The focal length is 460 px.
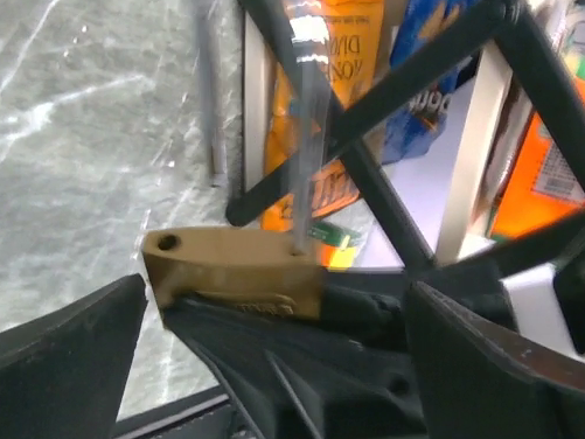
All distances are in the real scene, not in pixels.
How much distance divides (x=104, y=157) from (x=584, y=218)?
0.329m

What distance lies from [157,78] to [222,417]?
454 mm

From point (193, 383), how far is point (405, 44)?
0.499 metres

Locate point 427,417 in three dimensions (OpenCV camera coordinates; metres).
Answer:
(0.036, 0.052, 0.119)

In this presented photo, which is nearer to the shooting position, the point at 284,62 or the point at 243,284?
the point at 243,284

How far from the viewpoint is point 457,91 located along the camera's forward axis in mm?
869

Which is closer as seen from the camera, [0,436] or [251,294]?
[0,436]

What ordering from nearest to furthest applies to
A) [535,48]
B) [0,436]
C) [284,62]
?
1. [0,436]
2. [535,48]
3. [284,62]

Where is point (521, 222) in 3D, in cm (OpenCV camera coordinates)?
(17.9, 0.2, 35.7)

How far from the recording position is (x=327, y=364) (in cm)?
15.1

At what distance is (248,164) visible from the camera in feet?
1.526

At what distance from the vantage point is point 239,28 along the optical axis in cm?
40.9

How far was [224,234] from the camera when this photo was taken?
14.7cm

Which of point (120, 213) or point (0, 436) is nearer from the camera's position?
point (0, 436)

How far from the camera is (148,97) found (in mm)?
349

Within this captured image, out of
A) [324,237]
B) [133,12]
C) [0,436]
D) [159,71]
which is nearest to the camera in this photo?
[0,436]

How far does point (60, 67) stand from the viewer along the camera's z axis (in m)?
0.284

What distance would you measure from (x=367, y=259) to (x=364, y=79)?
0.494 metres

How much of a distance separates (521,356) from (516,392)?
0.012m

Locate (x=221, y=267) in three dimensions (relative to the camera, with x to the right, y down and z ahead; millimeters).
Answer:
(-22, 15, 140)

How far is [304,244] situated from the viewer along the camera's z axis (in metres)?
0.145

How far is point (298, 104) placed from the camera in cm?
40.9

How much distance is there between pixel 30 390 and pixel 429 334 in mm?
92
